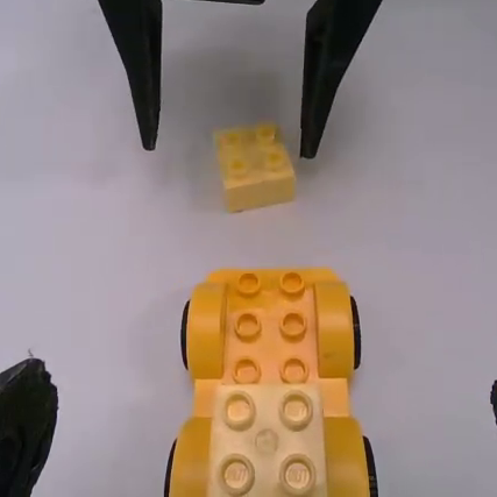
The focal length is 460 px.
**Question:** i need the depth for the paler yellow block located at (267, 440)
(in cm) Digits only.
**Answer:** 12.2

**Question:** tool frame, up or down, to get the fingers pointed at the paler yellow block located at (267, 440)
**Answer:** down

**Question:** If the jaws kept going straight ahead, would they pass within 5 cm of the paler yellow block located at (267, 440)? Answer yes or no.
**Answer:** yes

